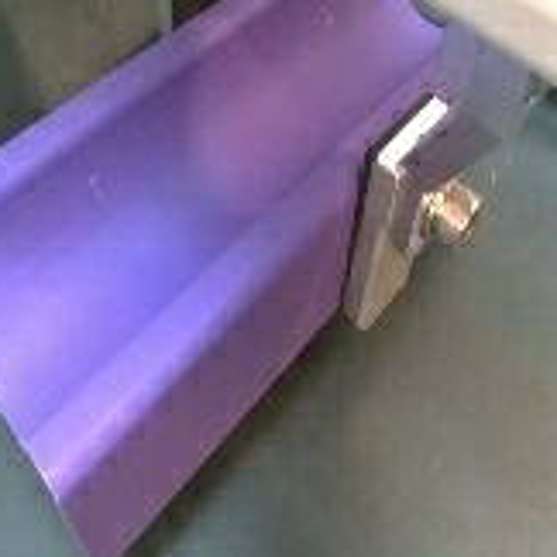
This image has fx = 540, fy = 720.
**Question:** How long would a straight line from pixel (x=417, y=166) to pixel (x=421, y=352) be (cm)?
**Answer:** 5.2

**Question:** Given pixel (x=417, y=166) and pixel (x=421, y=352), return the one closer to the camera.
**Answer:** pixel (x=417, y=166)

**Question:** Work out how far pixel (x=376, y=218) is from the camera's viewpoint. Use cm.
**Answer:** 12.5

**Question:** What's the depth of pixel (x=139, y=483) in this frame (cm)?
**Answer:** 10.8

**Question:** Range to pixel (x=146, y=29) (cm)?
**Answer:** 20.8

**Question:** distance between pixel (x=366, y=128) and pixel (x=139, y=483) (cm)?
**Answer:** 8.1

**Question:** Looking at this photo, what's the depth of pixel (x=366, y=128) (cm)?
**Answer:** 13.3

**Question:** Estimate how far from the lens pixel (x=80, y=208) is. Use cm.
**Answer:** 12.0

